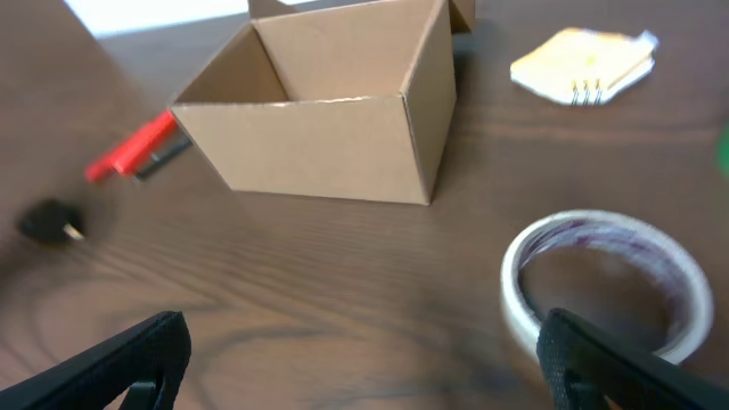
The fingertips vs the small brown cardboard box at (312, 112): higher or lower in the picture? In the picture, the fingertips appear lower than the small brown cardboard box at (312, 112).
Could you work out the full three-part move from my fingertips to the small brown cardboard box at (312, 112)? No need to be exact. 3 centimetres to the left, 3 centimetres up and 16 centimetres forward.
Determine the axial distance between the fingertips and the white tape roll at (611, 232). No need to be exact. Looks like 11 centimetres.
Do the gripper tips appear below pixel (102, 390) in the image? No.
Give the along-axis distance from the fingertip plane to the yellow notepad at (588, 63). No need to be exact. The yellow notepad at (588, 63) is 26 centimetres ahead.
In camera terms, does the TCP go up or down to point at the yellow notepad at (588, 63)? That's a move up.
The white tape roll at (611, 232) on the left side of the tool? no
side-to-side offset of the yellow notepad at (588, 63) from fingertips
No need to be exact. Looks like 19 centimetres to the right.
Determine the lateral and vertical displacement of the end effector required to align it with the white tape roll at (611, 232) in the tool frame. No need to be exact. You'd move 14 centimetres to the right and 3 centimetres down.
